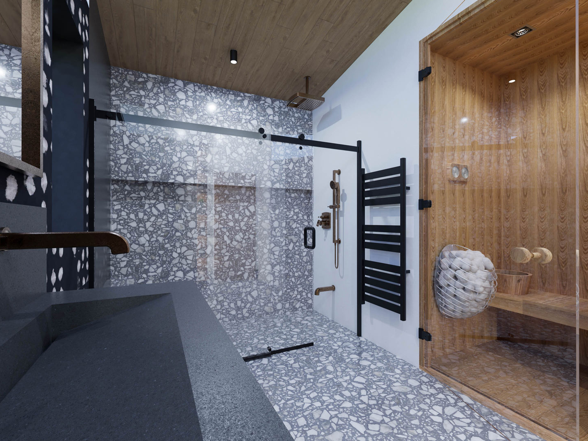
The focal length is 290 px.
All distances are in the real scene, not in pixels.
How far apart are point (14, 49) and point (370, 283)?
93.5 inches

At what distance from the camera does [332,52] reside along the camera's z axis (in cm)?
249

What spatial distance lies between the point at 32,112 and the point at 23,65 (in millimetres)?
115

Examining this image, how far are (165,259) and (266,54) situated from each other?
1869mm

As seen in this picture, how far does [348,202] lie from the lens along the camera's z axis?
9.16 ft

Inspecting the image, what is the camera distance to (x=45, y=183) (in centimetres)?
97

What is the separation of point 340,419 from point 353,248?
149 cm

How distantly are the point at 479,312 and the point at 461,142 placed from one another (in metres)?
0.97

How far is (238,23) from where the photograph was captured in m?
2.09

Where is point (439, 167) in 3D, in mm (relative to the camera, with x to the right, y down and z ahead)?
(928, -338, 1880)

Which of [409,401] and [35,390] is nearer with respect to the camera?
[35,390]

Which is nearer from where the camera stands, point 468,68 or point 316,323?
point 468,68

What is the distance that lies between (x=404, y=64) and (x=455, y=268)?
148 centimetres

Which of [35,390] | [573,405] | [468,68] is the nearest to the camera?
[35,390]

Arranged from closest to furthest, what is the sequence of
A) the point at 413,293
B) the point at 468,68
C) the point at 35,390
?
the point at 35,390, the point at 468,68, the point at 413,293

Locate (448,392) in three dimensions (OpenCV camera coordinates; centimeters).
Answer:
(90, 101, 172)

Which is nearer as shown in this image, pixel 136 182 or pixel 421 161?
pixel 421 161

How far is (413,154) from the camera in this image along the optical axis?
6.74 ft

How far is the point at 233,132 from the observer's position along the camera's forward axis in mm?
2103

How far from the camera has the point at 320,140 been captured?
333 cm

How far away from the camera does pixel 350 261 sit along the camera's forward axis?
2.77 m

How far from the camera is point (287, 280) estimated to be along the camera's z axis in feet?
8.76

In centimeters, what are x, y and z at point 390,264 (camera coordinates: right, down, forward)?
(72, 33, 221)
